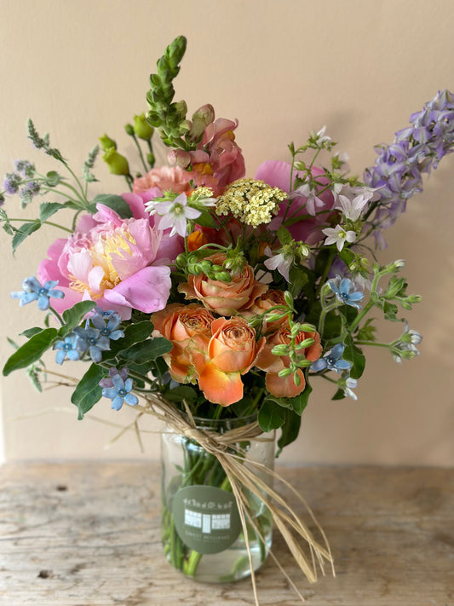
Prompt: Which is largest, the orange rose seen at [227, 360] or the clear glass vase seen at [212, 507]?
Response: the clear glass vase

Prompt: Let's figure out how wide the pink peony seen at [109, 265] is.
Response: approximately 111mm

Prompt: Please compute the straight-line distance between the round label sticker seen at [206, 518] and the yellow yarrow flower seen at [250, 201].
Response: approximately 338mm

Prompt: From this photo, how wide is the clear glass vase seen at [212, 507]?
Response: approximately 107mm

